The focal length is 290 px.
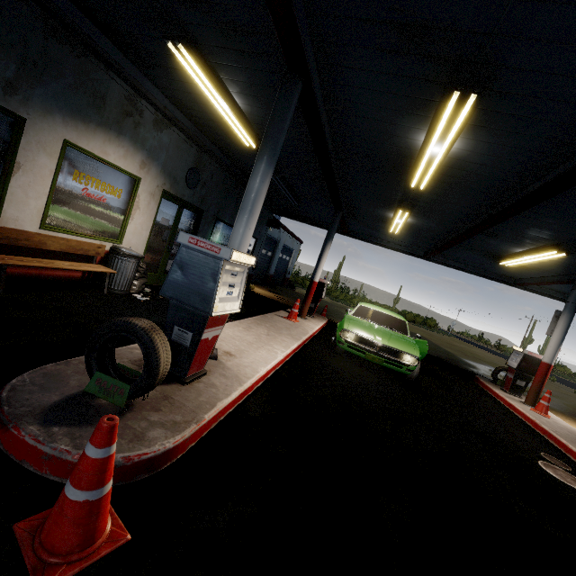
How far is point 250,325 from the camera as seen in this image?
21.6 feet

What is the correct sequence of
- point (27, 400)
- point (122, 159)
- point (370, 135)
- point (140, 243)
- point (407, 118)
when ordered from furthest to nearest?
point (140, 243)
point (122, 159)
point (370, 135)
point (407, 118)
point (27, 400)

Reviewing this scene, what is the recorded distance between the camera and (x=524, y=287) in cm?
1166

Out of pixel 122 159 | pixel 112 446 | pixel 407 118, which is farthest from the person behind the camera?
pixel 122 159

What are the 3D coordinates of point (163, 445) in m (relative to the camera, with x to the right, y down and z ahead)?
(-0.92, 1.17, 2.13)

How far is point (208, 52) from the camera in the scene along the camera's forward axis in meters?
4.20

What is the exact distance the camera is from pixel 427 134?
432 cm

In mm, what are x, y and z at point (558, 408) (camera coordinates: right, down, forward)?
(10308, 4579, 10977)

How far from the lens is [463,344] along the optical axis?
35.6 m

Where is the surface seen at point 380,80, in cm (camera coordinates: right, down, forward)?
(115, -258, 358)

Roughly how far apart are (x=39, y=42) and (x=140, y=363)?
4840 mm

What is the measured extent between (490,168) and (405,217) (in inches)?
131

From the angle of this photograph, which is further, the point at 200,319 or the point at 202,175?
the point at 202,175

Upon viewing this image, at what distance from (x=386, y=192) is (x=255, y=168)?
4.53 meters

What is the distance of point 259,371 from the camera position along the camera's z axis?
413 cm

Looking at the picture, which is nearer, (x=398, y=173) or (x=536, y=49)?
(x=536, y=49)

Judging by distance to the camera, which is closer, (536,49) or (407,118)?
(536,49)

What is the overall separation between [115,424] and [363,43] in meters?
4.13

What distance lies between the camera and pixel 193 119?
683 centimetres

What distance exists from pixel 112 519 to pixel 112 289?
5350 millimetres

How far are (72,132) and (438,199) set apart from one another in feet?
24.0

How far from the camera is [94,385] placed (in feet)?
7.69

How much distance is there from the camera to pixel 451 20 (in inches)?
101
